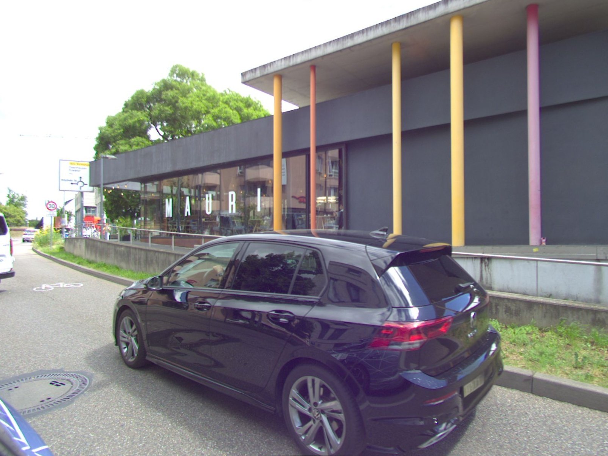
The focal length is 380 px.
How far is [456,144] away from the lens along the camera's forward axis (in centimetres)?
978

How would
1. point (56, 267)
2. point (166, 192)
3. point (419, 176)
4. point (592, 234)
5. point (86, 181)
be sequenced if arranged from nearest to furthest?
point (592, 234), point (419, 176), point (56, 267), point (86, 181), point (166, 192)

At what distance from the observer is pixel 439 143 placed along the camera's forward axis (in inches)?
398

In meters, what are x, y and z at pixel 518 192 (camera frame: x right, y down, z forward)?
(5.09, -0.82, 8.90)

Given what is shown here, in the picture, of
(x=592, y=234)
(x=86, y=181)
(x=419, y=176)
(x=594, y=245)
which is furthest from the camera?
(x=86, y=181)

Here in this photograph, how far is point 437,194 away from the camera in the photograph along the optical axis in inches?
400

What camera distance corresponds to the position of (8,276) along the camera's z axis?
9057 mm

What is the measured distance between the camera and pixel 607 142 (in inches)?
310

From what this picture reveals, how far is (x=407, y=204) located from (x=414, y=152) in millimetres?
1427

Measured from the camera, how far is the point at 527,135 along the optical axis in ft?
28.8

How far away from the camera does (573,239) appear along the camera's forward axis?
8219mm

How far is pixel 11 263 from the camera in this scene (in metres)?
9.12

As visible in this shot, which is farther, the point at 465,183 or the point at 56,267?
the point at 56,267

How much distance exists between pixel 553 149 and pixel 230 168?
36.1 feet

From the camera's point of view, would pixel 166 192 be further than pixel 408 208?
Yes

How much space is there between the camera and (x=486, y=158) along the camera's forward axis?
9332mm

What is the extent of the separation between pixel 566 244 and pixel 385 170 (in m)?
4.88

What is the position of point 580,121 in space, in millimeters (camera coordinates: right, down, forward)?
(6018, -2261, 8152)

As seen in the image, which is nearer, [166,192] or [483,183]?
[483,183]

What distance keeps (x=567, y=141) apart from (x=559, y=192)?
1123 mm

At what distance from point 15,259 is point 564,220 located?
12819 mm

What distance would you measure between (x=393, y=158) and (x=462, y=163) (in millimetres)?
2523

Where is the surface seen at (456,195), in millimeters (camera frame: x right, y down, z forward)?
(3536, -735, 8696)
